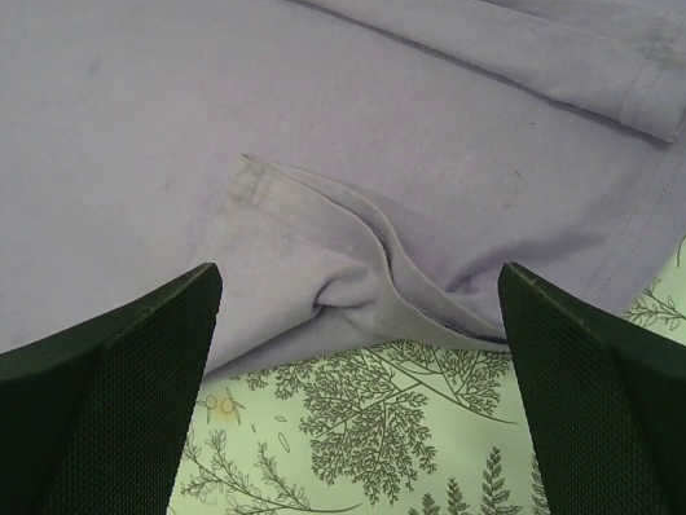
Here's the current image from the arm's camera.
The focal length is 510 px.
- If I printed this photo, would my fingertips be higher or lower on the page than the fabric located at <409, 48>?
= lower
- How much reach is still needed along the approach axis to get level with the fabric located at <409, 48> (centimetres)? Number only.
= 13.2
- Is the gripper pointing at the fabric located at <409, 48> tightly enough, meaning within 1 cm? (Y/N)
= N
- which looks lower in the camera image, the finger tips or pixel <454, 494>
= pixel <454, 494>
